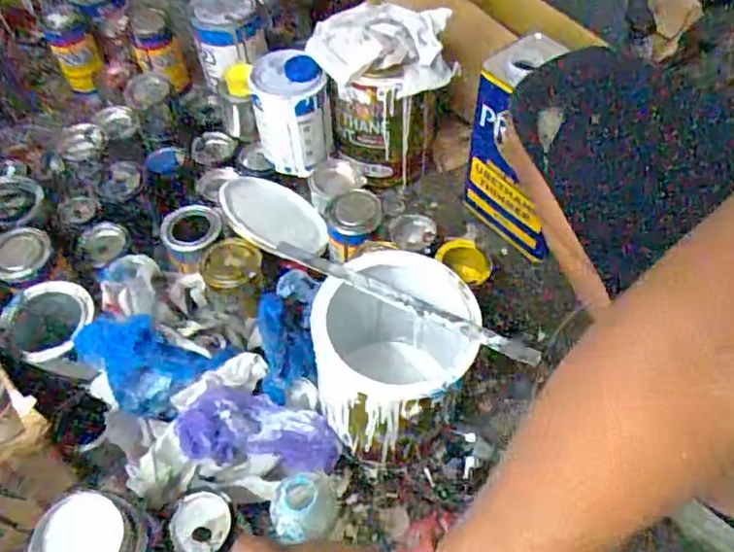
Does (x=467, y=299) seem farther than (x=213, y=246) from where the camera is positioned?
No

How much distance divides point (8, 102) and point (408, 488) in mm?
871

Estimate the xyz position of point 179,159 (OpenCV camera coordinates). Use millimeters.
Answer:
(-269, -166, 899)

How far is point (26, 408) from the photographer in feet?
2.04

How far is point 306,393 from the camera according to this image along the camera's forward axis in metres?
0.78

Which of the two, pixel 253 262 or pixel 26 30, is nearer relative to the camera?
pixel 253 262

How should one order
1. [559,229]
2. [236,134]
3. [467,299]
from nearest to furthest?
[559,229] → [467,299] → [236,134]

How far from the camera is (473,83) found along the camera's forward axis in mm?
811

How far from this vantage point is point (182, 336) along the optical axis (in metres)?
0.70

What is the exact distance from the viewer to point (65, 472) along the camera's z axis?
66.8 cm

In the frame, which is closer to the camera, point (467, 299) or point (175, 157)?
point (467, 299)

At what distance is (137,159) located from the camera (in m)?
0.88

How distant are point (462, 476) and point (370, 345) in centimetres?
19.5

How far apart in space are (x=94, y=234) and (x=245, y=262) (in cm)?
25.4

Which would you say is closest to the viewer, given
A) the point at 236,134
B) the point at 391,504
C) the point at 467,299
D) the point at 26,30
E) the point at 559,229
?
the point at 559,229

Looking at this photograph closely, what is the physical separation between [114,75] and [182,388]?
0.60 m

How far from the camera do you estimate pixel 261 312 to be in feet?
2.49

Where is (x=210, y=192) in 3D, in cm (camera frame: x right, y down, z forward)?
(-22.5, -11.9, 90.0)

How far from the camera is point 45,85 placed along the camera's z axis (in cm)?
104.0

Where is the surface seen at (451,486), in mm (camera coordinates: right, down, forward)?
(98, 243, 728)

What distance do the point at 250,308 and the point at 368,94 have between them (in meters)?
0.32

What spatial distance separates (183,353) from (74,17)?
26.34 inches

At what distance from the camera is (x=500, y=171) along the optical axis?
0.84 m
